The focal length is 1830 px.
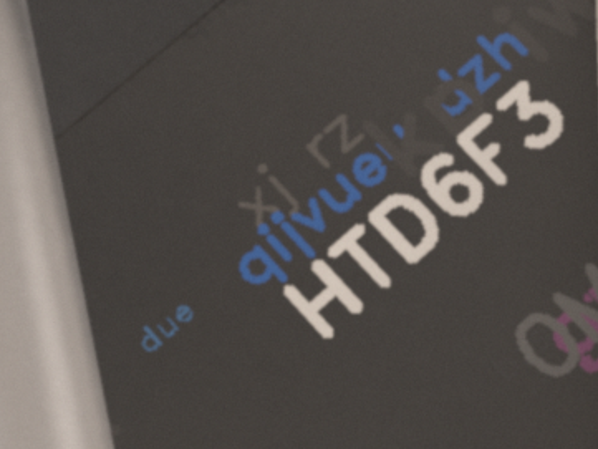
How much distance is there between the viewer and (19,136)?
0.25 m

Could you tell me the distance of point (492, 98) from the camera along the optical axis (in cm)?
54.8

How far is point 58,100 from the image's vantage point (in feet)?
4.54

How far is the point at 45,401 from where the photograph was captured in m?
0.23

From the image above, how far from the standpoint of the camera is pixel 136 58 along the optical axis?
138.5 centimetres
